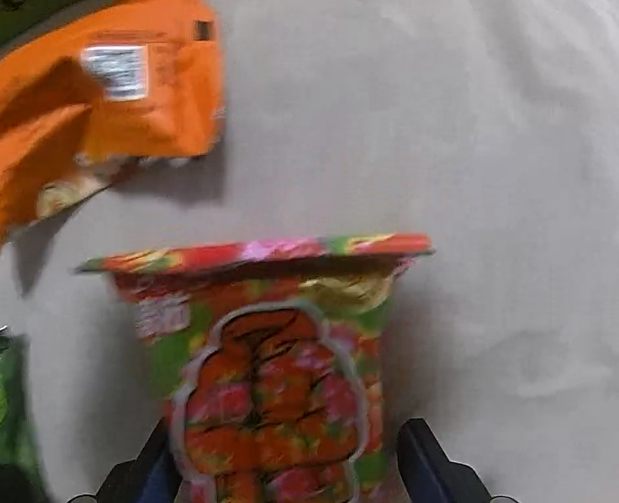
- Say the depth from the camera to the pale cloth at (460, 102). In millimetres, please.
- about 107 mm
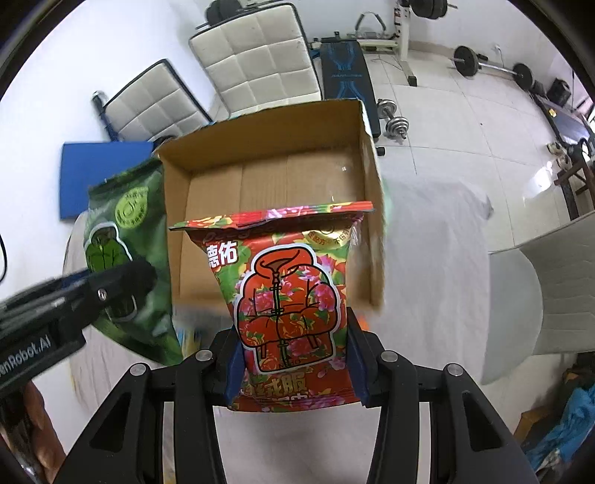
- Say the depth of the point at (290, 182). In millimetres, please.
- about 315 mm
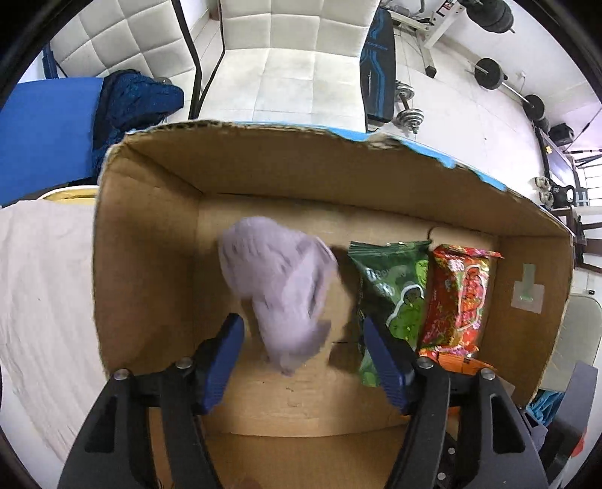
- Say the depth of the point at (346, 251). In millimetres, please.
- about 181 mm
